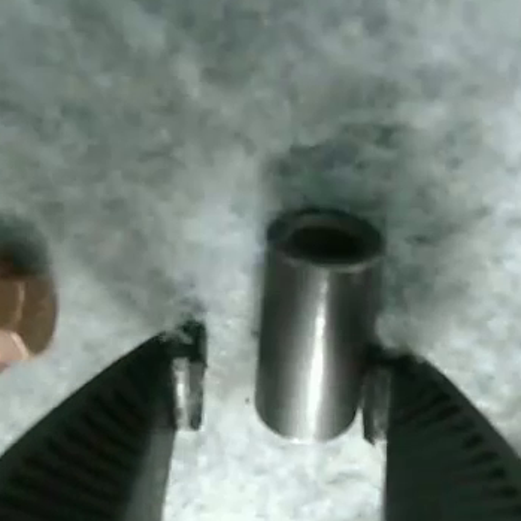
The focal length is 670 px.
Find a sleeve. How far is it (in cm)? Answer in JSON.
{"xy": [320, 324], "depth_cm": 9.4}
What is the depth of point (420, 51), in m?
0.09
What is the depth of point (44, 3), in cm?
9.2
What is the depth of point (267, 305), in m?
0.10
